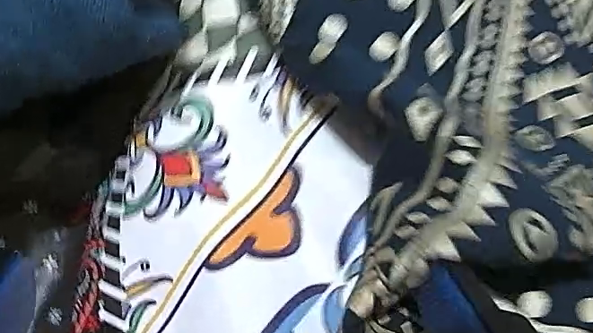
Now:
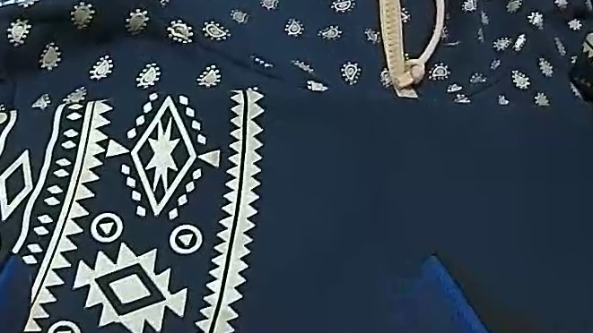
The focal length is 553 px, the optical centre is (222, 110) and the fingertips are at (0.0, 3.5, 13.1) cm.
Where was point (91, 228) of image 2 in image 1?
[533, 47]
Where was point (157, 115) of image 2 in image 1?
out of view
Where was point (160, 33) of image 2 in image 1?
out of view
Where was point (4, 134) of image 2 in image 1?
out of view
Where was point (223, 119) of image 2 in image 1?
out of view
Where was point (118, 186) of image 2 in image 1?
[548, 13]
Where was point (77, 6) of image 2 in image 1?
out of view
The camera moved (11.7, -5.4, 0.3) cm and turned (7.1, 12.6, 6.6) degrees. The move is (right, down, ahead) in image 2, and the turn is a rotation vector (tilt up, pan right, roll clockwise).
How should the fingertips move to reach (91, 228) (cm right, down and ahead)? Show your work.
In image 1: (533, 47)
Lens distortion: too large to triangulate
Depth: about 19.4 cm
Right of the camera: about -4.8 cm
Down from the camera: about 4.3 cm
Offset = (right, down, depth) - fingertips = (-4.8, 4.3, 19.4) - (0.0, 3.5, 13.1) = (-4.8, 0.8, 6.3) cm
Between the fingers? no
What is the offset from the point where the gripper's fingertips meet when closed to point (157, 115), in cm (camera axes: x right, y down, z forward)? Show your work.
In image 1: out of view, so can't triangulate
Depth: about 22.0 cm
Right of the camera = (x - centre x) * depth / focal length = (157 - 222) * 22.0 / 553 = -2.6 cm
Down from the camera = (y - centre y) * depth / focal length = (115 - 110) * 22.0 / 553 = 0.2 cm
Offset = (right, down, depth) - fingertips = (-2.6, 0.2, 22.0) - (0.0, 3.5, 13.1) = (-2.6, -3.3, 8.9) cm
Between the fingers? no
